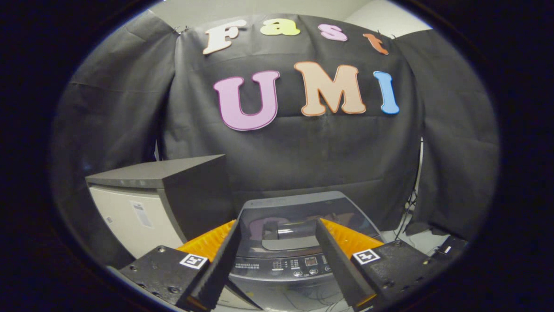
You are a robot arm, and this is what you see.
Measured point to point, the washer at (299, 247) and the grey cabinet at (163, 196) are 10.7 inches apart.
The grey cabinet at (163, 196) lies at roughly 6.0 inches from the camera.
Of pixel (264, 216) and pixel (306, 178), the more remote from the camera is pixel (306, 178).
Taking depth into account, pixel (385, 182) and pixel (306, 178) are 18.1 inches apart.
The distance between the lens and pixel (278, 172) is 26.1 inches.
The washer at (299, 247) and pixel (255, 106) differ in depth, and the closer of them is the washer at (299, 247).
